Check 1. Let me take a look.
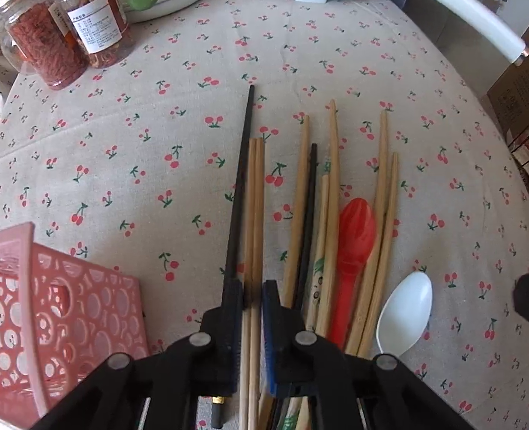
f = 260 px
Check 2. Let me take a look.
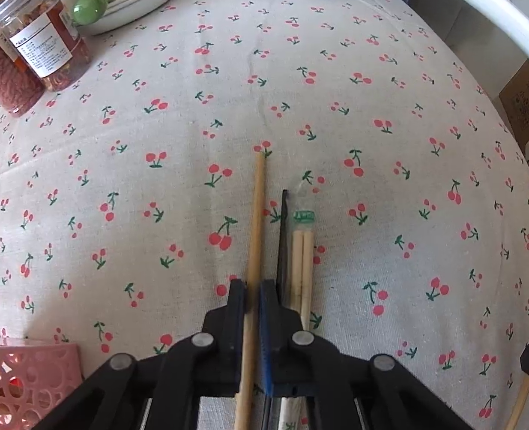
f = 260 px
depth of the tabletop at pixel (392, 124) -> Roughly 15.7 cm
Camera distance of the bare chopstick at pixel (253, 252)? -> Roughly 12.9 cm
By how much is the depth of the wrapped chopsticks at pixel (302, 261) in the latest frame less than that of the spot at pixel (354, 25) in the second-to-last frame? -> 11.4 cm
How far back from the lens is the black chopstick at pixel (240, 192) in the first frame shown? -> Roughly 16.9 cm
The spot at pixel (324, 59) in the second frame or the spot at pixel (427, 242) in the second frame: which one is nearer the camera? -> The spot at pixel (427, 242) in the second frame
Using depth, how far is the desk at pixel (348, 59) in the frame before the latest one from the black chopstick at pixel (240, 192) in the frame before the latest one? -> Roughly 17.8 cm
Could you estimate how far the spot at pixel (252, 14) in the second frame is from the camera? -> Roughly 19.7 cm
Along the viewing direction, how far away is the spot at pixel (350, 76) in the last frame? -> Roughly 17.0 cm
